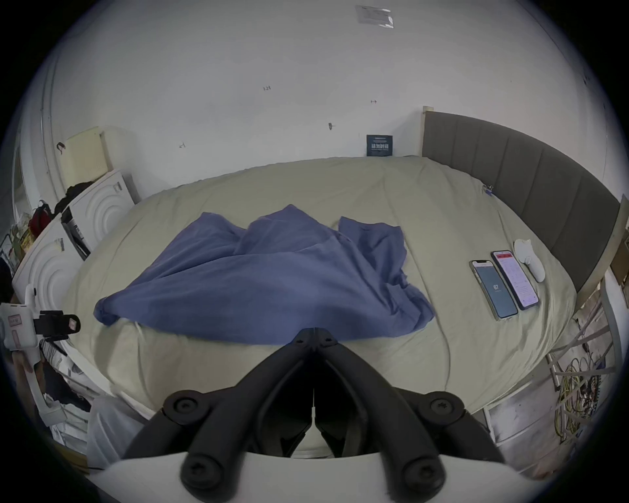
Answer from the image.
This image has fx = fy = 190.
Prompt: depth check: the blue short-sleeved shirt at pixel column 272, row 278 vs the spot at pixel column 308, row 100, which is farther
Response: spot at pixel column 308, row 100

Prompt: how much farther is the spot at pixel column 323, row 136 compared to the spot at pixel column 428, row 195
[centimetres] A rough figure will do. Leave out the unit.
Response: 47

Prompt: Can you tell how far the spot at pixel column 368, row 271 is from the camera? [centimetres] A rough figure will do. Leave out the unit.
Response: 29

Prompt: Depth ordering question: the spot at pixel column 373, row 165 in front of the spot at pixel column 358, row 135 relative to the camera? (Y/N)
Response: Y.

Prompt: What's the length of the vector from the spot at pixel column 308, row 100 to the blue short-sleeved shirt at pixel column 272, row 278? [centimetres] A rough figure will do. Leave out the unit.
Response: 106

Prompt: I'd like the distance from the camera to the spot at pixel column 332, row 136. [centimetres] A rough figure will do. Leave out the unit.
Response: 98

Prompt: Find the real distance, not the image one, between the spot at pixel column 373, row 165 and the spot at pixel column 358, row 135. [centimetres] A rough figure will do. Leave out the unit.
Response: 39

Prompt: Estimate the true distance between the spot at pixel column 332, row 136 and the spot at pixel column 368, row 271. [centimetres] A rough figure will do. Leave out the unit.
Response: 101

